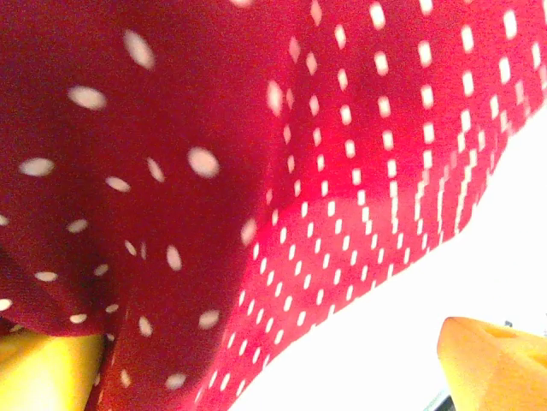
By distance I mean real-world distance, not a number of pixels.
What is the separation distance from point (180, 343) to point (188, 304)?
11mm

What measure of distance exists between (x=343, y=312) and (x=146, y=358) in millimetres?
126

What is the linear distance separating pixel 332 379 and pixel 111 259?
16.9 centimetres

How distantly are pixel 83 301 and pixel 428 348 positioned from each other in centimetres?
30.7

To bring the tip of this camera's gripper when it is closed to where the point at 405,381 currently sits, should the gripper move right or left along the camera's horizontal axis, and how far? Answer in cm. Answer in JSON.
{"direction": "right", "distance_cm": 12.1}

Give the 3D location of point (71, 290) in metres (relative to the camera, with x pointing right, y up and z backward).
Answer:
(-0.048, -0.020, -0.081)

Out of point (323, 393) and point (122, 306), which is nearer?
point (122, 306)

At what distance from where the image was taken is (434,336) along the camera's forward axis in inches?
11.82

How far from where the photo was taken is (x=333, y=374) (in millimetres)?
202

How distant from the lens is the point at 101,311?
8.9 centimetres

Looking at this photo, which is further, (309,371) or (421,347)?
(421,347)

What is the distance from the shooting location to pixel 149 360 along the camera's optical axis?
0.084 metres

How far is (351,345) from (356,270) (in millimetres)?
58

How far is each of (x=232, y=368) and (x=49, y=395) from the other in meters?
0.076

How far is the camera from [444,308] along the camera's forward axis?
293 millimetres

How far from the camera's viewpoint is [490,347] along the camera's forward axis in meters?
0.074

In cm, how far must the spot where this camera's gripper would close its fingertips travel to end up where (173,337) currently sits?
2.7

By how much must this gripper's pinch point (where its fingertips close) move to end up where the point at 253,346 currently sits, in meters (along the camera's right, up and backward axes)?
(-0.007, -0.025, -0.050)

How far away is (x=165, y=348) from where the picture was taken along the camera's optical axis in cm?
8.2

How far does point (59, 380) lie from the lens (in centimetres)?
7.7

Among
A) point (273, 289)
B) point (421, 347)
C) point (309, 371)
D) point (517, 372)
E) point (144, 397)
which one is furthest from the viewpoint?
point (421, 347)

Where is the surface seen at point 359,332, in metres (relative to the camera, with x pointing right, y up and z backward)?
(0.056, -0.077, -0.207)

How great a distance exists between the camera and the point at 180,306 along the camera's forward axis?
7.9 centimetres

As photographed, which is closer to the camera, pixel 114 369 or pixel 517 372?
pixel 517 372

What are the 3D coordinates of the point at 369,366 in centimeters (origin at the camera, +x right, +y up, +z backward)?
(7.1, -11.0, -23.3)

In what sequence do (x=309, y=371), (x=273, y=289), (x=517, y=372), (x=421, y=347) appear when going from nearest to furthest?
(x=517, y=372) < (x=273, y=289) < (x=309, y=371) < (x=421, y=347)

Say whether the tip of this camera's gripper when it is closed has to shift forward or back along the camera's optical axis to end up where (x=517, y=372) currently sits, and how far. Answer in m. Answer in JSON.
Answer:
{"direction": "back", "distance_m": 0.027}
